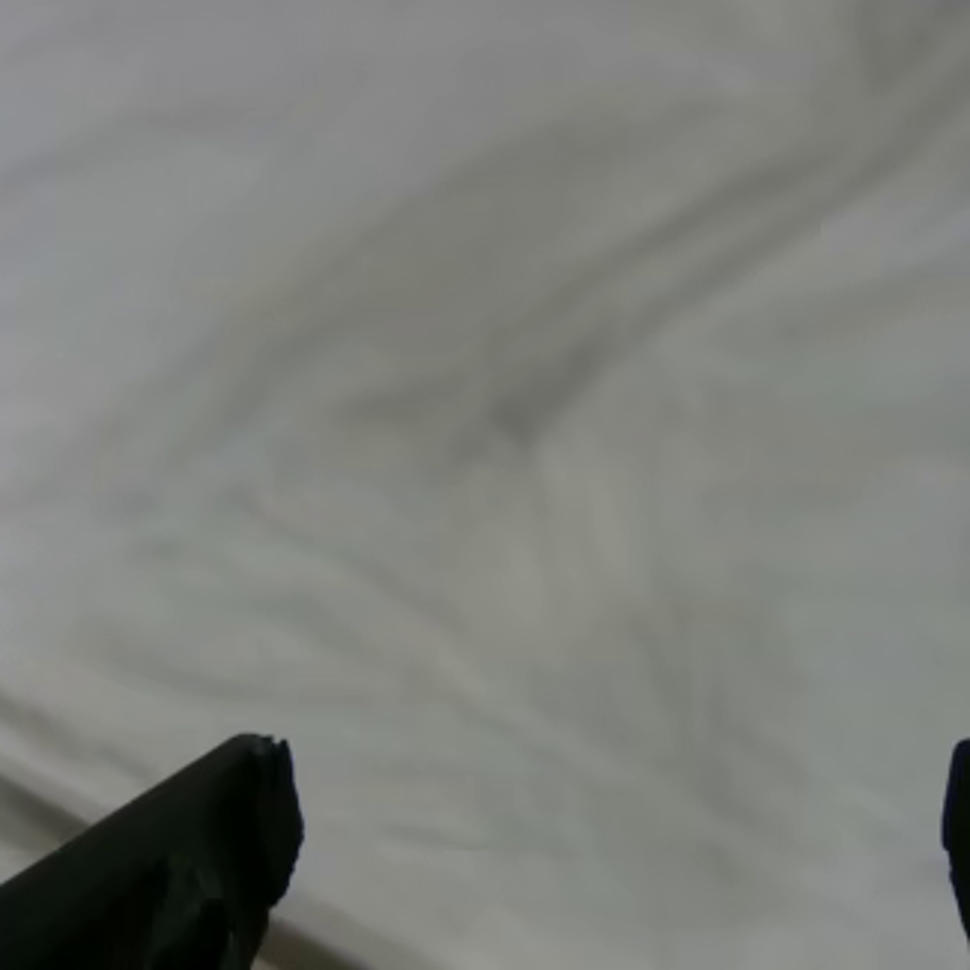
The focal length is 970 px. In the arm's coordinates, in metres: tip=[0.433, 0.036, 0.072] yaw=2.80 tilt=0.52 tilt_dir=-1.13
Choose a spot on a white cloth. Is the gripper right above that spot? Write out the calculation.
White cloth: pixel (625, 356)
Spot straight below the gripper: (796, 597)
Offset right in the picture ≈ -0.033 m
Offset up in the picture ≈ 0.041 m
Picture right, in the arm's axes = (cos(yaw), sin(yaw)) = (cos(2.80), sin(2.80)) = (-0.942, 0.335)
Picture up, in the arm's axes = (-sin(yaw), cos(yaw)) = (-0.335, -0.942)
Move = offset right × picture right + offset up × picture up = -0.033 × (-0.942, 0.335) + 0.041 × (-0.335, -0.942) = (0.017, -0.050) m
Goal = tip + move = (0.433, 0.036) + (0.017, -0.050) = (0.450, -0.014) m
Distance to move = √(0.017² + (-0.050)²) = 0.053 m
Lined up (within 0.02 m)? 0.053 ≥ 0.02, so no
